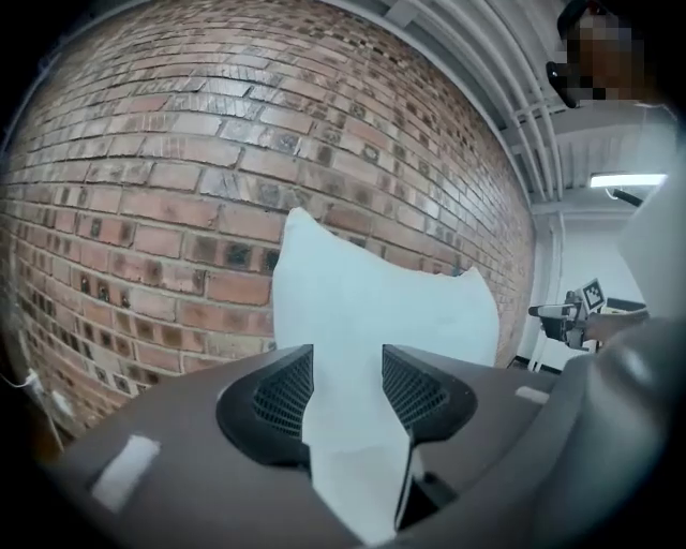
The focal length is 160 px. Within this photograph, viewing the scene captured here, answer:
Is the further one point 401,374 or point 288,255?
point 288,255

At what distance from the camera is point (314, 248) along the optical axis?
0.681 ft

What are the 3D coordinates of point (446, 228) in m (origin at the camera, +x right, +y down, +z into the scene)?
(0.345, -0.141, 0.486)

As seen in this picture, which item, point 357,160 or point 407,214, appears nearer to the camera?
point 357,160

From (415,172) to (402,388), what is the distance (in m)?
0.521

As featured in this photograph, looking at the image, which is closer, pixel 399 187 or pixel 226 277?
pixel 226 277

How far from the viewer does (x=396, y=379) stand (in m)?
0.085

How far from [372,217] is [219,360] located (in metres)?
0.457

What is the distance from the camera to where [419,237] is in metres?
0.434

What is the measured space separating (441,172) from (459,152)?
0.236 meters

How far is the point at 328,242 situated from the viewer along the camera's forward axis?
0.218 meters

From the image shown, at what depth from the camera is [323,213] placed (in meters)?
0.316

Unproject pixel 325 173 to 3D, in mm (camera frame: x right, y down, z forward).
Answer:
(-40, -205, 309)

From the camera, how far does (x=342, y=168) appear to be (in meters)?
0.323

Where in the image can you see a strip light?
(628, 181)

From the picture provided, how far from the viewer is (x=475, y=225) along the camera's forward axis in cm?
58.2

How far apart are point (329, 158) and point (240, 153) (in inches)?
7.15

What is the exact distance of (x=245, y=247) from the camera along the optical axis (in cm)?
26.3
